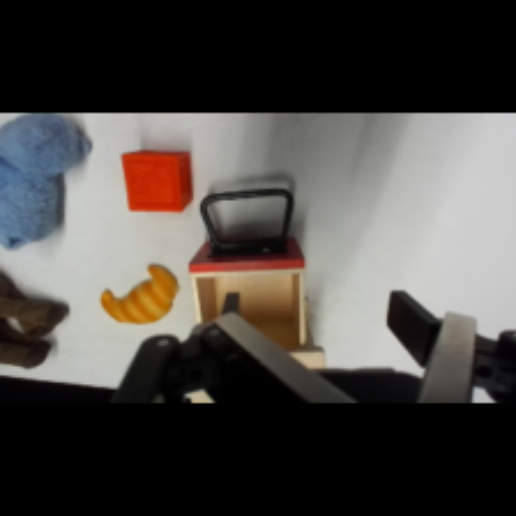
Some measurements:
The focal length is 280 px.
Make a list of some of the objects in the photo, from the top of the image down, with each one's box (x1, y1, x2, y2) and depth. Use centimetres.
1. blue plush toy: [0, 113, 92, 249], 26.5 cm
2. red block: [122, 152, 193, 212], 28.1 cm
3. wooden drawer box: [189, 240, 325, 369], 38.4 cm
4. orange toy croissant: [101, 265, 180, 325], 37.0 cm
5. brown plush toy: [0, 274, 69, 369], 40.0 cm

